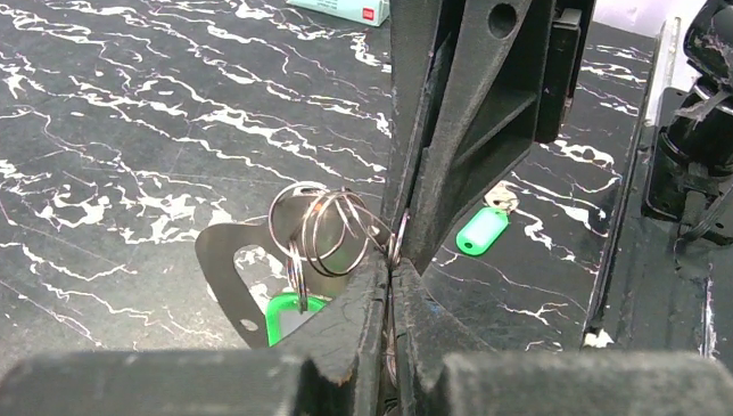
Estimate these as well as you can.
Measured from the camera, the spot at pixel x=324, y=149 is 39.4 centimetres away.
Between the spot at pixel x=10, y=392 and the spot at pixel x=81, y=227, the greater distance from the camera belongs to the spot at pixel x=81, y=227.
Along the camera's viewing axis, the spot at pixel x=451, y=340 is 8.1 centimetres out.
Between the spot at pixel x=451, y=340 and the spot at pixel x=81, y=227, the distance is 31.6 centimetres.
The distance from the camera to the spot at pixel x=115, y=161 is 37.1 centimetres.
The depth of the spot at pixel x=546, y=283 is 31.6 centimetres.
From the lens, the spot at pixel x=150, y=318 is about 28.5 centimetres away.
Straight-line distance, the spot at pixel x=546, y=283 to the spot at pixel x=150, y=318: 24.2 centimetres.
